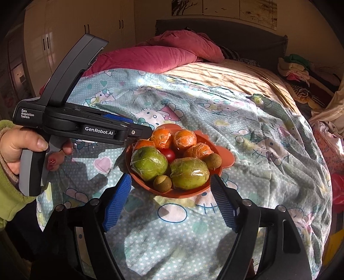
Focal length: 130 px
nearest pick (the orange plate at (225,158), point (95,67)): the orange plate at (225,158)
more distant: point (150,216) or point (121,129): point (150,216)
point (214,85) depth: 472 millimeters
